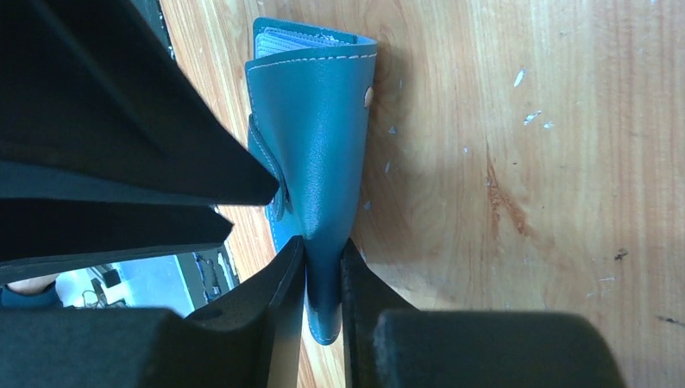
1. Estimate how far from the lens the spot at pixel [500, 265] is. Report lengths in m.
approx. 0.118 m
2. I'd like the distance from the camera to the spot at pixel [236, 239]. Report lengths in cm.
approx. 25.4 cm
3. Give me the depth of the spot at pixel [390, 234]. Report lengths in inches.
approx. 5.8 in
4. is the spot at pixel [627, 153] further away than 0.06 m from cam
yep
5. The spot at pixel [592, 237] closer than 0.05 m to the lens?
nope
